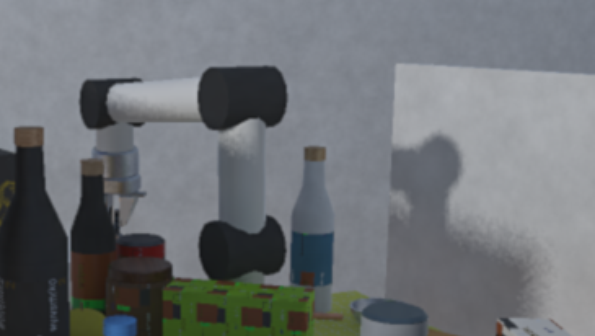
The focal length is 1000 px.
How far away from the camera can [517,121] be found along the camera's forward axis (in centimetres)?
151.5

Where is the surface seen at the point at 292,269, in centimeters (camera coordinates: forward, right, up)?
(142.1, -0.7, -14.3)

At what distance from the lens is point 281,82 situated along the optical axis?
48.44 inches

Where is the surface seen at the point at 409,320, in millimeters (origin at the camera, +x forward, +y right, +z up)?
(1004, 109, -150)

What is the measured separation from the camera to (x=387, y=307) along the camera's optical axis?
1.04 m

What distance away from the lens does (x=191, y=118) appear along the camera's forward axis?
4.283 feet

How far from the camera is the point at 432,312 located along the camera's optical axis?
65.61 inches

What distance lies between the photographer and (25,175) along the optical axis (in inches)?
38.69

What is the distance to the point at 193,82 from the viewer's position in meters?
1.29

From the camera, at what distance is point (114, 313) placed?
120.4cm
